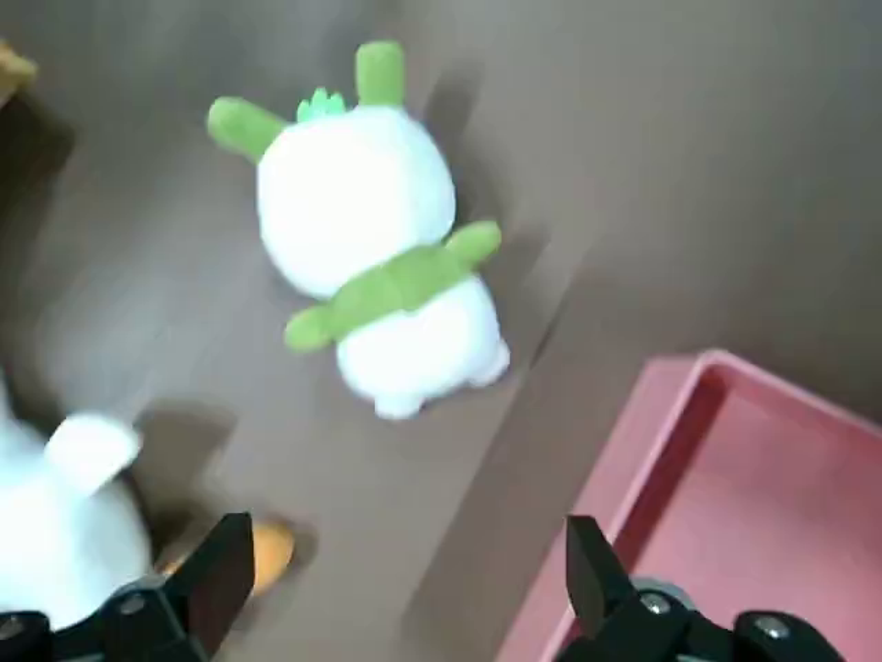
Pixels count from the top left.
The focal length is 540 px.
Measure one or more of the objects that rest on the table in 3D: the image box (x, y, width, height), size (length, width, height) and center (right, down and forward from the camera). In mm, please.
- white green plush toy: [208, 41, 302, 378]; [217, 144, 105]; [-42, -53, 356] mm

